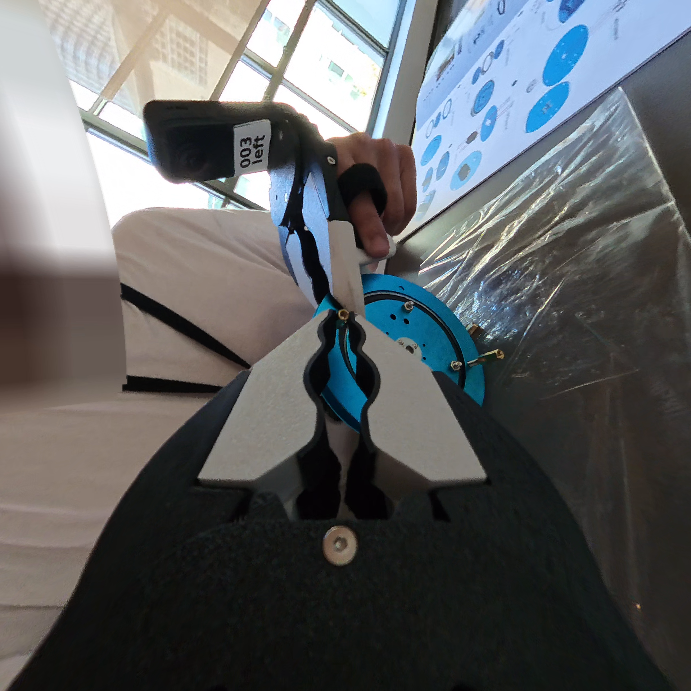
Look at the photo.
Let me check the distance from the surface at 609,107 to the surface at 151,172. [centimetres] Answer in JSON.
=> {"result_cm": 229.1}
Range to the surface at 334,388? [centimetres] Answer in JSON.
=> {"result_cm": 15.0}
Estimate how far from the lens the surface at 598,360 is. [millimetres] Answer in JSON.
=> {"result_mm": 143}
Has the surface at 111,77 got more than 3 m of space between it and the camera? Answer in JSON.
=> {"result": false}
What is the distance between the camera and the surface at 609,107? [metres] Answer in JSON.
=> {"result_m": 0.179}
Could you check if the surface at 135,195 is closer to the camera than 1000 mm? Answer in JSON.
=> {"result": false}
